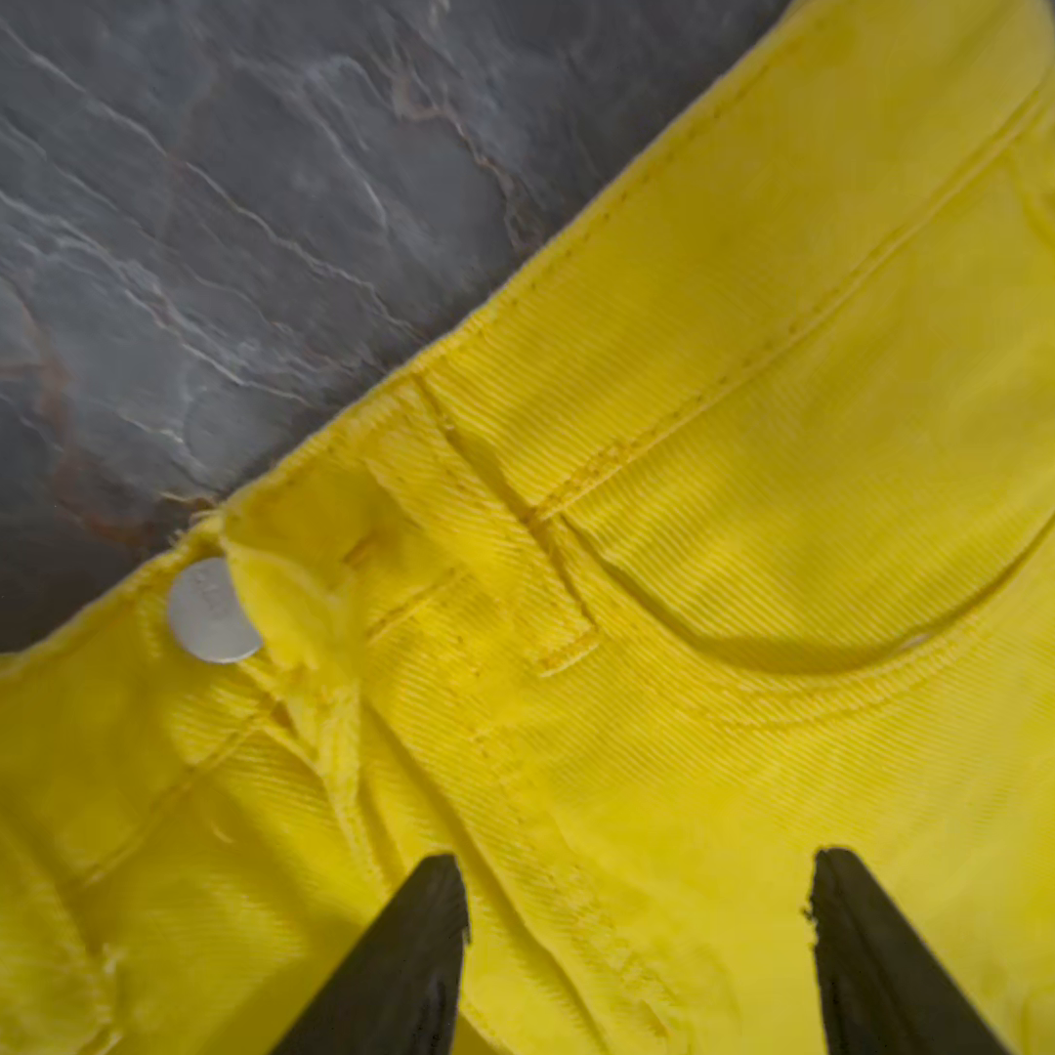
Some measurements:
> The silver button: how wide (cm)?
1.2 centimetres
